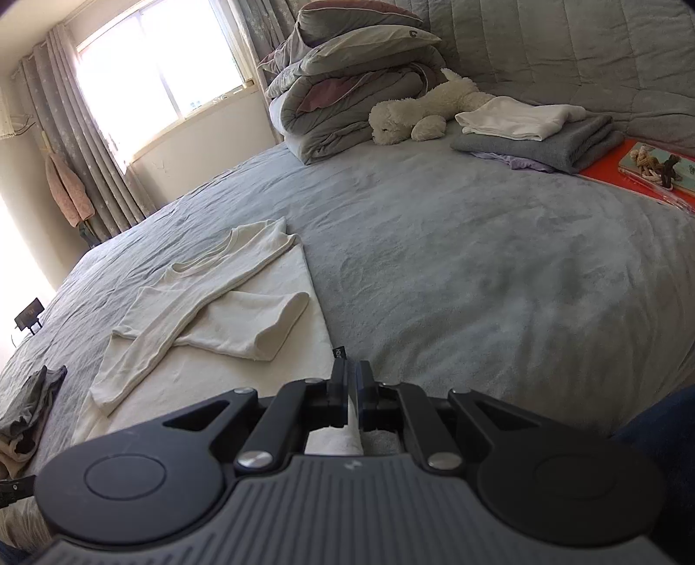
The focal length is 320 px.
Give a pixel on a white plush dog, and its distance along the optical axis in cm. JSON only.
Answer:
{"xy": [417, 113], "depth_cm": 65.4}

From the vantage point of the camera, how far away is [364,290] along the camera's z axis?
0.306 m

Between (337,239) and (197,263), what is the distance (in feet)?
0.960

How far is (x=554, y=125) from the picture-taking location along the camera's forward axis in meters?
0.351

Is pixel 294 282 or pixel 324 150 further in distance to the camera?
pixel 324 150

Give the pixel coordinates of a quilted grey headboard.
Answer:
(565, 48)

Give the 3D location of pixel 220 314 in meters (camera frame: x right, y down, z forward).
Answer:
(-0.148, 0.030, 0.346)

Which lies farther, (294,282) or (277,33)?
(277,33)

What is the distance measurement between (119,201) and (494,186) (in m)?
2.908

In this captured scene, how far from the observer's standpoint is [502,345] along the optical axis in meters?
0.195

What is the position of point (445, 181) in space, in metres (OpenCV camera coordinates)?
(0.142, -0.159, 0.449)

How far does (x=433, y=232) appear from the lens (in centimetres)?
34.4

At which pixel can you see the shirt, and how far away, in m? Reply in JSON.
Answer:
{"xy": [243, 357], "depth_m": 0.273}

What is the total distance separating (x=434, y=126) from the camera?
2.058 feet

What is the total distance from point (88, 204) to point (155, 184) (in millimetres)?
655

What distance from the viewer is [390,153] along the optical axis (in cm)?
63.8

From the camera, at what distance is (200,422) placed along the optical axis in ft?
0.234

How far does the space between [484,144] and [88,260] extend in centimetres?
195.2

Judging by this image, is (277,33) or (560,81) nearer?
(560,81)

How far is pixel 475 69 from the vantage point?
698mm
